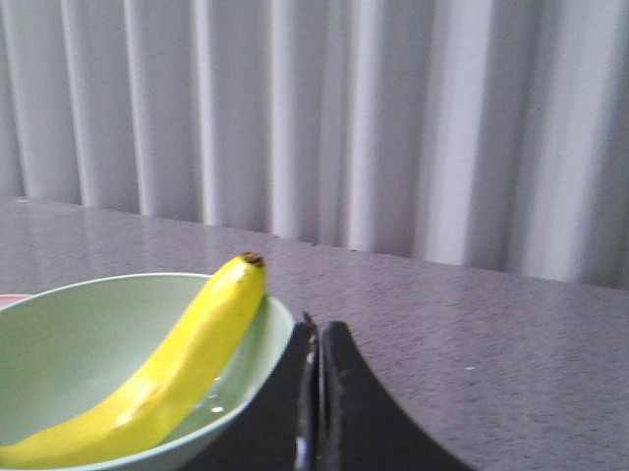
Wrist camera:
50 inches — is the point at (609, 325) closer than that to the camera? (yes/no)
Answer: Yes.
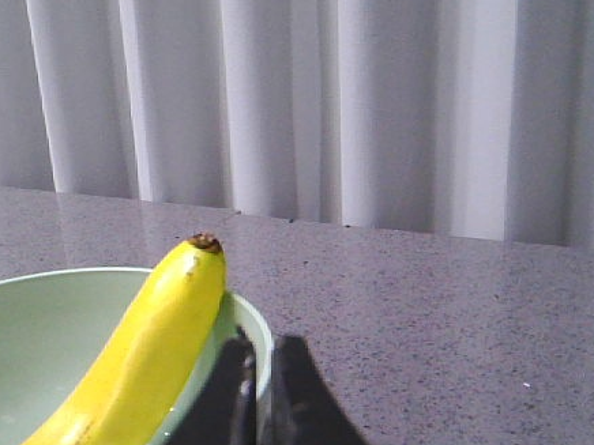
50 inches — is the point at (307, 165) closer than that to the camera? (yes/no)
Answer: Yes.
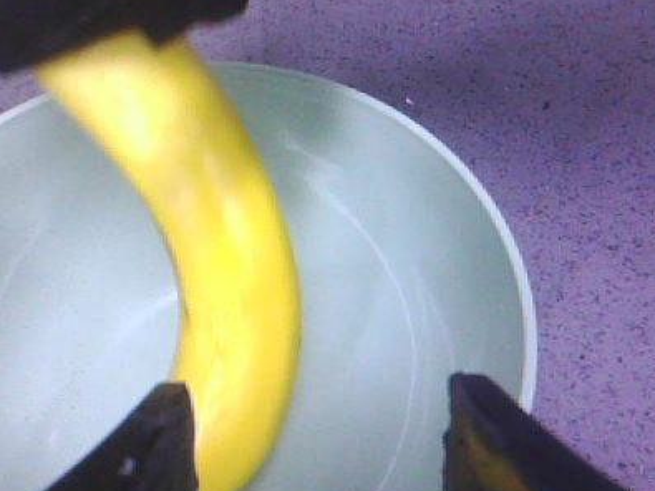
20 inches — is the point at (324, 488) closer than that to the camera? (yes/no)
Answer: Yes.
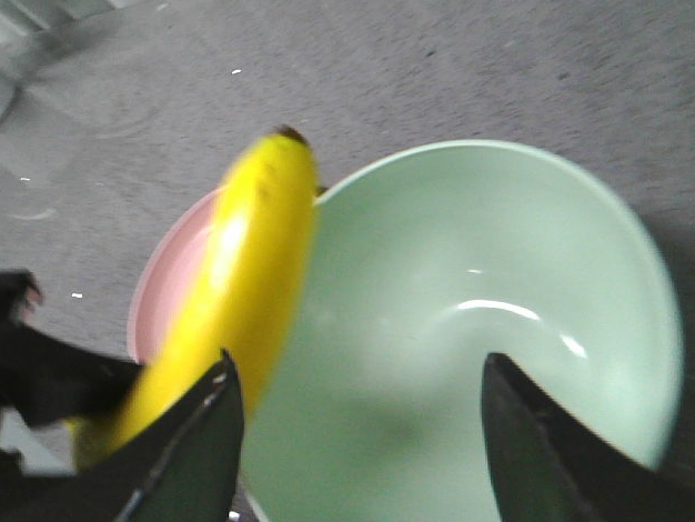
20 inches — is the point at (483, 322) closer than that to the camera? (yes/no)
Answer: Yes.
